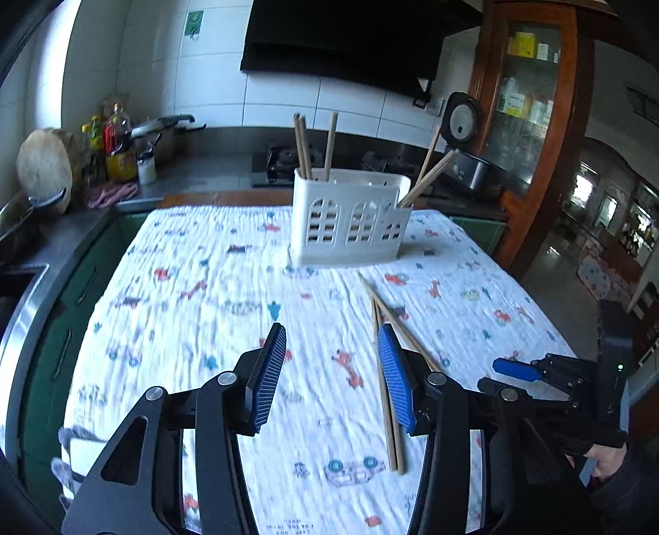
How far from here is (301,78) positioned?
2.913ft

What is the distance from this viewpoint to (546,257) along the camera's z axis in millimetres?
1070

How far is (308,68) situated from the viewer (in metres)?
0.82

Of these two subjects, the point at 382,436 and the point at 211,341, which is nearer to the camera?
the point at 382,436

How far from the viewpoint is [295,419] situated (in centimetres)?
20.8

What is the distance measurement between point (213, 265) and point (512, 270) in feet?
4.27

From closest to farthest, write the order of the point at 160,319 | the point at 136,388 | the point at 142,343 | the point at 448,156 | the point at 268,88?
the point at 136,388 < the point at 142,343 < the point at 160,319 < the point at 448,156 < the point at 268,88

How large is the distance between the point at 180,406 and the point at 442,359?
30.2cm

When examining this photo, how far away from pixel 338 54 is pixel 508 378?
3.965ft

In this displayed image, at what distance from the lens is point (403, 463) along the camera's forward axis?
7.05 inches

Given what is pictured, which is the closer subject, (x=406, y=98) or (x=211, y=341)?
(x=211, y=341)

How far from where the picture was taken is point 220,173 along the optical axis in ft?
2.47

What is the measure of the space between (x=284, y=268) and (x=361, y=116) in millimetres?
1014

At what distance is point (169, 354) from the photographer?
23.1cm

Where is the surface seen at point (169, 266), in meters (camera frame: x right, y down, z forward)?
(-0.261, 0.000, 0.348)

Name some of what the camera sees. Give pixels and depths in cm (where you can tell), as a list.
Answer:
- gas stove (289, 165)
- printed cloth (198, 295): 31.2 cm
- white utensil caddy (350, 222): 36.8 cm
- wooden cabinet (532, 124)
- pot (171, 139): 76.3 cm

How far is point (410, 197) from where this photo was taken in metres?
0.37

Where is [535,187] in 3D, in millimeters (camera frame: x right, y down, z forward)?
(916, -356, 833)
